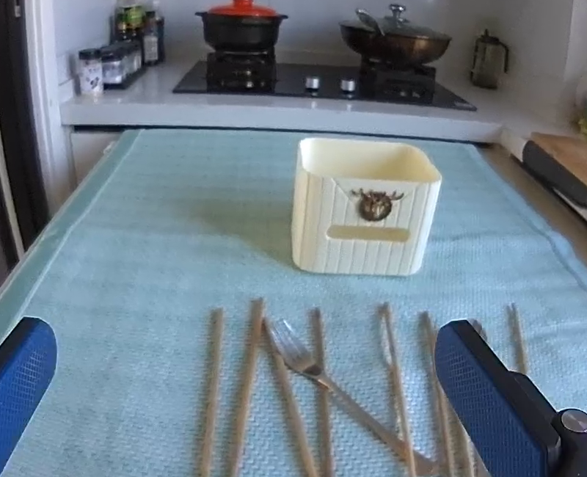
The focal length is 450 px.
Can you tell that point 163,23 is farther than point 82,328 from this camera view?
Yes

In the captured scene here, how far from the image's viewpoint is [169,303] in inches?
18.38

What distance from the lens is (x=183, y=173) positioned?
74.9 centimetres

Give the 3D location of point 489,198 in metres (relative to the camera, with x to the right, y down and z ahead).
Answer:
(0.350, -0.064, 0.755)

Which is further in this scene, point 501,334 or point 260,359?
point 501,334

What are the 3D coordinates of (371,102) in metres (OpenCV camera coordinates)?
(0.187, -0.313, 1.016)

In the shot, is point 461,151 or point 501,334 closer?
point 501,334

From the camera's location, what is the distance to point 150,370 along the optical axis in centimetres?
38.5

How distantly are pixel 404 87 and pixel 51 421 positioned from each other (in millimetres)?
1101

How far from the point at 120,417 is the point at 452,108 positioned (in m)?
0.99

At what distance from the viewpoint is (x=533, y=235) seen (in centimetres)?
64.5

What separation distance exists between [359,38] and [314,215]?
769mm

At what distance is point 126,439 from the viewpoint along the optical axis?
1.039 feet

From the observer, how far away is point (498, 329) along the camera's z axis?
1.527 ft

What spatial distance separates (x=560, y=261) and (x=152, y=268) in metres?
0.57

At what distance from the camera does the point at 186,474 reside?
0.30m

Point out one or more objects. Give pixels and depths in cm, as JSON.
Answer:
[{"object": "cream utensil holder", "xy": [364, 215], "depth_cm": 49.3}, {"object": "wooden chopsticks", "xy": [210, 409], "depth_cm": 35.5}, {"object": "metal fork", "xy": [306, 372], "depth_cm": 39.9}, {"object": "light blue mat", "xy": [128, 266], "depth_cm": 51.4}]

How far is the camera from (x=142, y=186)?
27.53 inches
